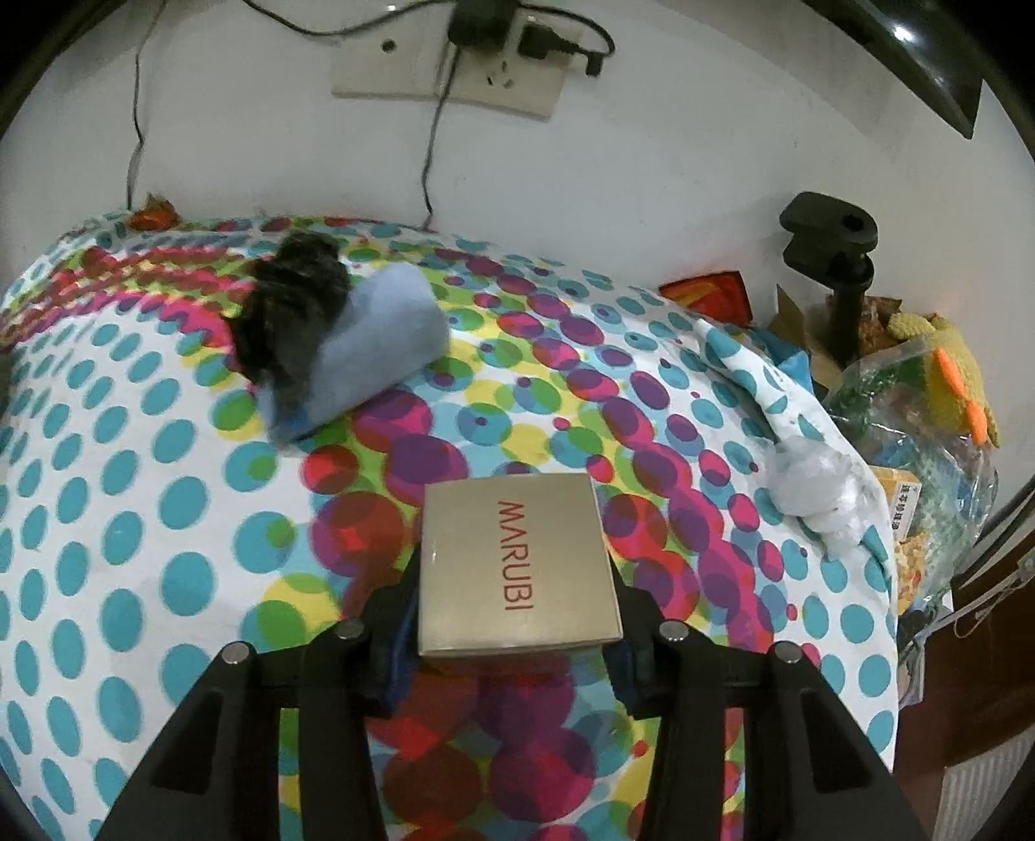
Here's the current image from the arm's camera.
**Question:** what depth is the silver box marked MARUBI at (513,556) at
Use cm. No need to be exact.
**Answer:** 9 cm

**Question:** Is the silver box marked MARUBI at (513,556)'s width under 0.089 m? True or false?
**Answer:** true

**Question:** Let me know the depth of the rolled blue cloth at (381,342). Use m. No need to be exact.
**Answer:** 0.15 m

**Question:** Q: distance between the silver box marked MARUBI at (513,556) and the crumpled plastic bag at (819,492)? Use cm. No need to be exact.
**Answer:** 17 cm

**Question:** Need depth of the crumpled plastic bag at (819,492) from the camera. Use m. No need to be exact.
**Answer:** 0.16 m

